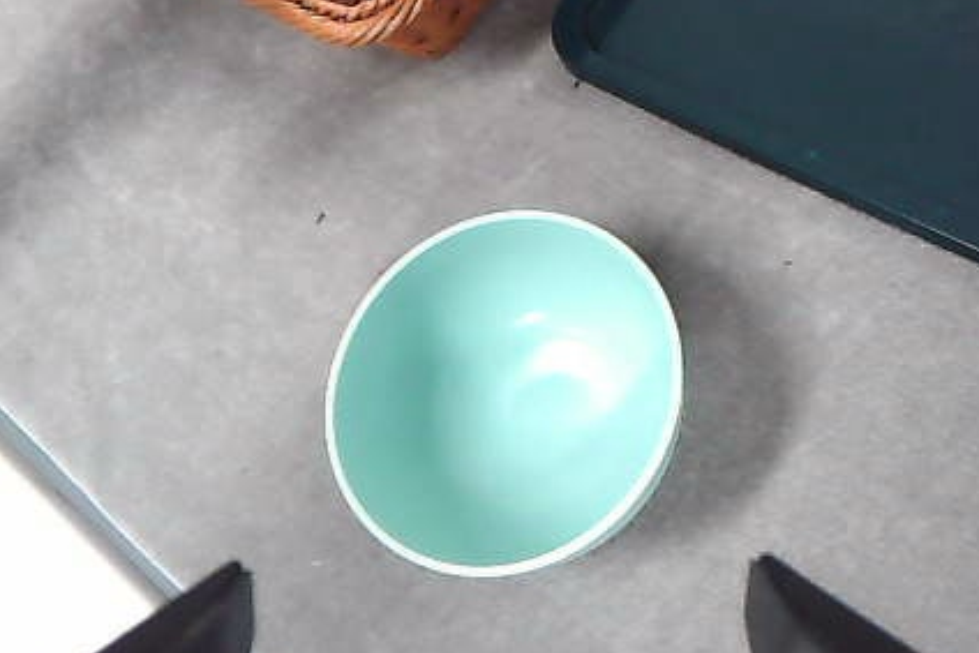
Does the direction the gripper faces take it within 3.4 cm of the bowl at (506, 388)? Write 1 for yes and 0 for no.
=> 0
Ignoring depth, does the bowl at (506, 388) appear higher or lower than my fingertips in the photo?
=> higher
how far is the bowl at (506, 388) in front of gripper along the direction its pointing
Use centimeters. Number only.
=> 24.3
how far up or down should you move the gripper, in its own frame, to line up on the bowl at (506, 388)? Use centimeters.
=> 8.0 down
